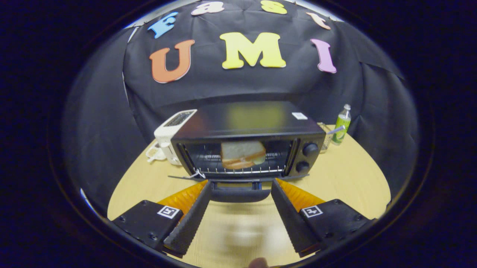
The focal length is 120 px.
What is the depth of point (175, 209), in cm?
6.6
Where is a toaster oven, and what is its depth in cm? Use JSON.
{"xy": [247, 140], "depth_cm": 21.3}
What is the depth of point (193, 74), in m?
0.571
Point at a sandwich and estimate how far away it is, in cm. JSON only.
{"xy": [243, 154], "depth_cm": 26.9}
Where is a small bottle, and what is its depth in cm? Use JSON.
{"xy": [341, 121], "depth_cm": 37.3}
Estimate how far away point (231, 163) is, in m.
0.272
